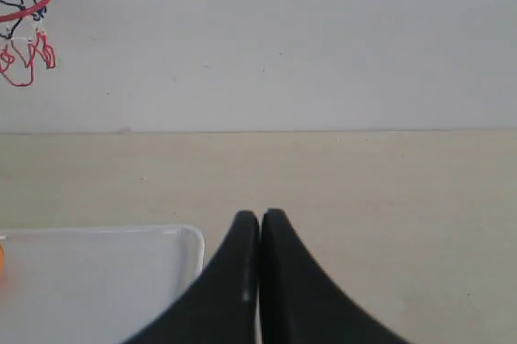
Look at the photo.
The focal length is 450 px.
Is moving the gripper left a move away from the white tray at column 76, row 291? no
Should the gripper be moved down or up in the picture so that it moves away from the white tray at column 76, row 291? up
